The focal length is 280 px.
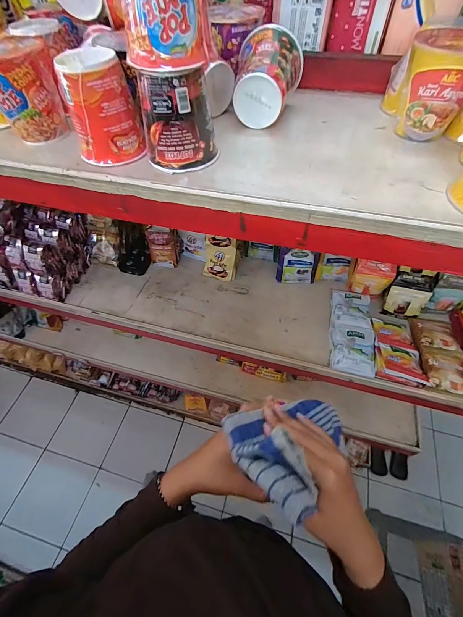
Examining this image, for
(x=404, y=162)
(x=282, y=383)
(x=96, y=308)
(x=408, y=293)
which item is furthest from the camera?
(x=282, y=383)

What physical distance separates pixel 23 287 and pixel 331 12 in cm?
90.5

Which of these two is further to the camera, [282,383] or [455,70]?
[282,383]

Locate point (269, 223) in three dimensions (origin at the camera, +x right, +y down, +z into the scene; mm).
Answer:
(48, -110, 363)

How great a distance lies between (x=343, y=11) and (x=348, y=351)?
0.620 m

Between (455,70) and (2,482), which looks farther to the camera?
(2,482)

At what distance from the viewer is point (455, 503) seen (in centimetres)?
122.1

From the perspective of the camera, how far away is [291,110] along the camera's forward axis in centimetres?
50.3

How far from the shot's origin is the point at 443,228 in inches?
12.07

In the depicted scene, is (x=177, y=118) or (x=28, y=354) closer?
(x=177, y=118)

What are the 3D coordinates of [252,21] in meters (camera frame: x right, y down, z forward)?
(0.033, -0.450, 0.443)

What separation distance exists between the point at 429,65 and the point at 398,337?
484 millimetres

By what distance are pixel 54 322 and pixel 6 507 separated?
89.5cm

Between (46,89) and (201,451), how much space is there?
1.817 feet

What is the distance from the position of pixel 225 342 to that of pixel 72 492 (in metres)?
1.300

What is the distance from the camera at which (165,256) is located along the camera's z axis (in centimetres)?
80.7

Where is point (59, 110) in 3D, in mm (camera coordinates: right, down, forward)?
(-266, -307, 438)

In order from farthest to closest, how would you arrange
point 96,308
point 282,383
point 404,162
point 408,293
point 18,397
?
1. point 18,397
2. point 282,383
3. point 96,308
4. point 408,293
5. point 404,162

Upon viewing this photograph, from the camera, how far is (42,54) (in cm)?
38.7

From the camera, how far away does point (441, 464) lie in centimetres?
130.1

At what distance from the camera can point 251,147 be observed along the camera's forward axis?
43.8 cm

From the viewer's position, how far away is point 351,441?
1.242 metres

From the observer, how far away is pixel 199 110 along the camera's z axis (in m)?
0.354
